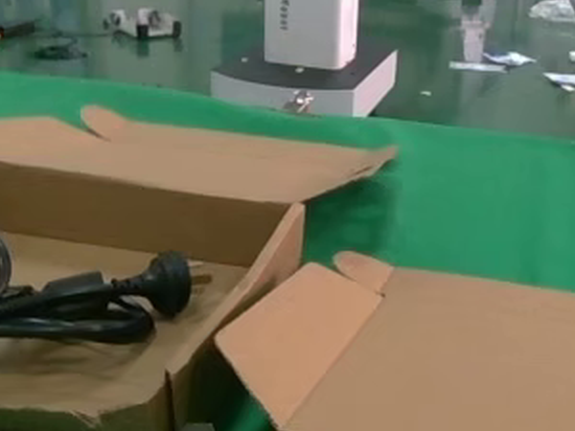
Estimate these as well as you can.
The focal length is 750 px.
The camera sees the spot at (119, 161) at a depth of 0.60m.
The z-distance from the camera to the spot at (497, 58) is 3.82m.
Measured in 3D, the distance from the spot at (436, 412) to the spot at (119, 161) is 0.35m.
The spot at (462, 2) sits 5.05m from the camera.
